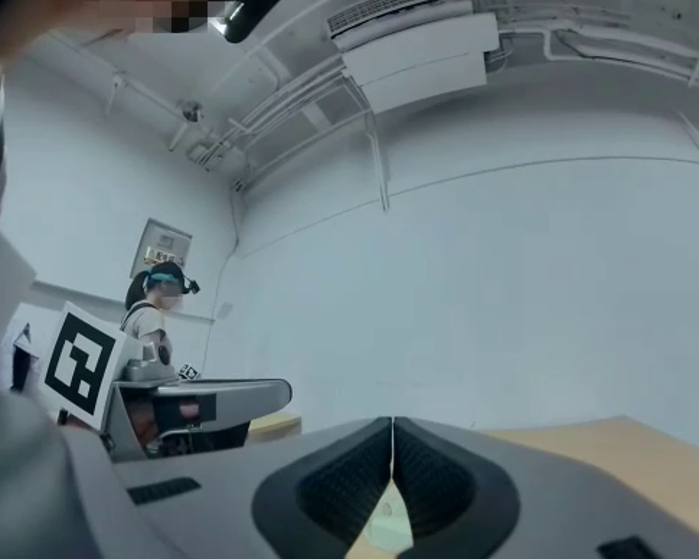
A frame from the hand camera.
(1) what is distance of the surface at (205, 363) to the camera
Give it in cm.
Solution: 186.9 centimeters
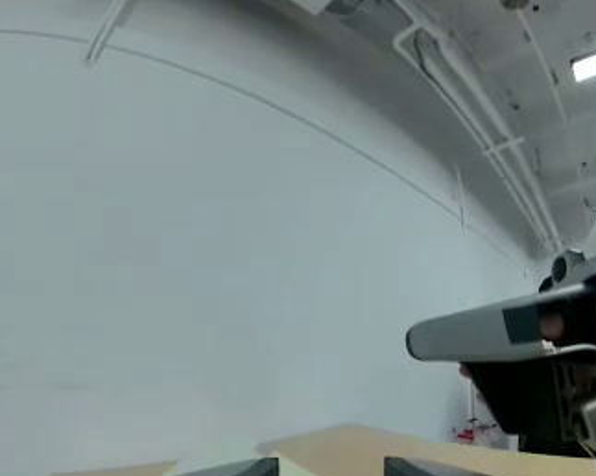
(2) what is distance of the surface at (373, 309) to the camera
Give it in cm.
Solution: 126.7 centimeters
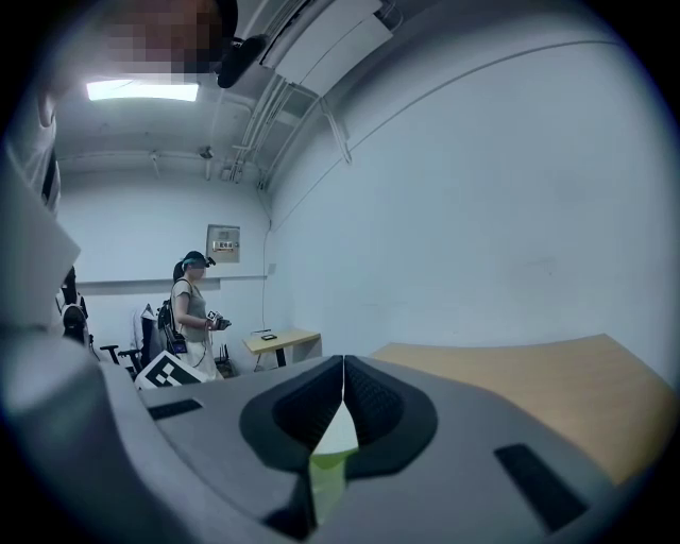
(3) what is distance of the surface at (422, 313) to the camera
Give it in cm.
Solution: 75.0 centimeters
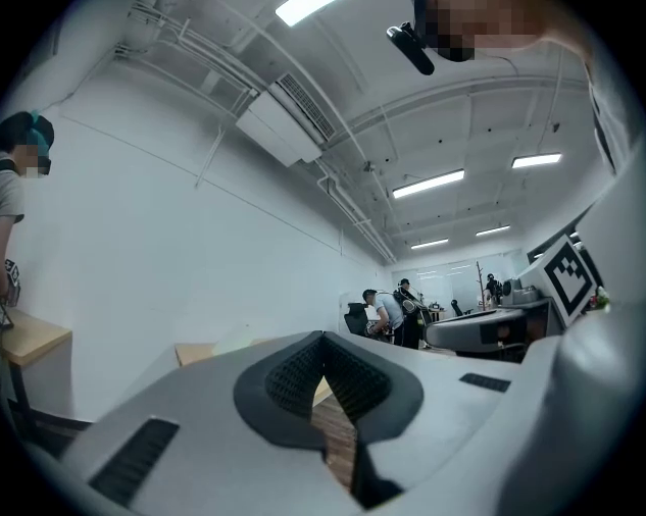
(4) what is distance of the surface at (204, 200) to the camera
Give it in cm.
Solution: 112.6 centimeters
